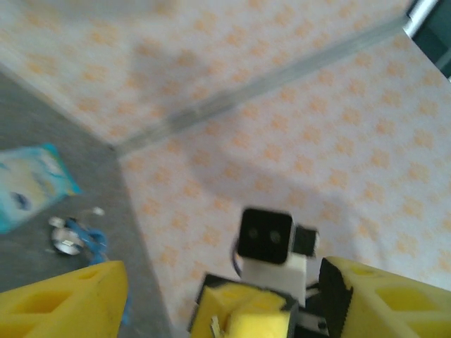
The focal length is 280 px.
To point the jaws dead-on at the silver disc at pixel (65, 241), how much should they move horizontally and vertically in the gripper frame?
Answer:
8.8 in left, 7.4 in down.
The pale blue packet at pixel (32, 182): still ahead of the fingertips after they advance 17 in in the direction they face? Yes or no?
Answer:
No.
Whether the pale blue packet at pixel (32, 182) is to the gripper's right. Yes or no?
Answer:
No.
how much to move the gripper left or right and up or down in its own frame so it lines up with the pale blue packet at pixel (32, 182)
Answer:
10.2 in left, 4.1 in down.
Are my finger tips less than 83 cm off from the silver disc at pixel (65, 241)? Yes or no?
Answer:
Yes.
